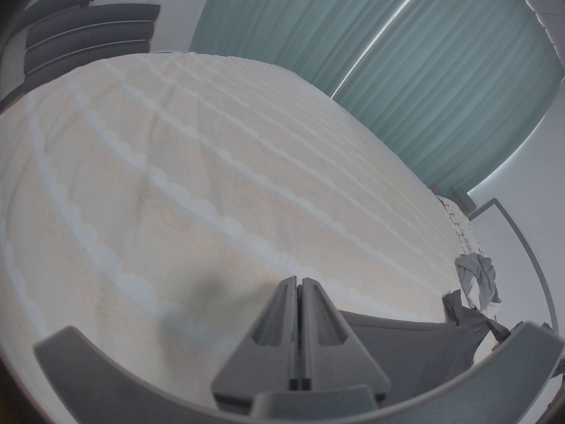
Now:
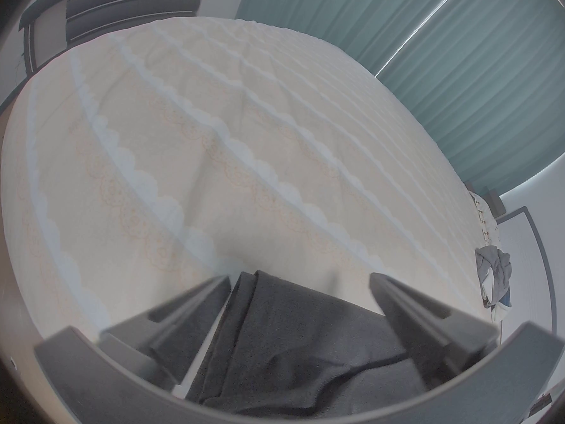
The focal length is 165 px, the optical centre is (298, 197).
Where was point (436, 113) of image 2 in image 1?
[395, 125]
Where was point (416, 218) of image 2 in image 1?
[389, 277]
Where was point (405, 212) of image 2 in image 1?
[375, 279]
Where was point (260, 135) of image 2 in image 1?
[162, 252]
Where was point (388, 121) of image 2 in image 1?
[348, 151]
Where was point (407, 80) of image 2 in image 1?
[364, 96]
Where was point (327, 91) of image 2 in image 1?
[271, 133]
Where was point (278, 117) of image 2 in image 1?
[190, 206]
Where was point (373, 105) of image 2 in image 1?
[330, 136]
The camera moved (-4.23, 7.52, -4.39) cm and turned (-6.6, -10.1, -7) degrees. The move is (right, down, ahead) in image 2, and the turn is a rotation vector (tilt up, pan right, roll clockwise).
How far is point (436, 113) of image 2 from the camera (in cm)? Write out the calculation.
In image 1: (395, 125)
Lens distortion: too large to triangulate
Depth by eye ≈ 102.1 cm
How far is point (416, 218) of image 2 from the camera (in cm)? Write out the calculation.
In image 1: (389, 277)
Lens distortion: too large to triangulate
Depth by eye ≈ 23.8 cm
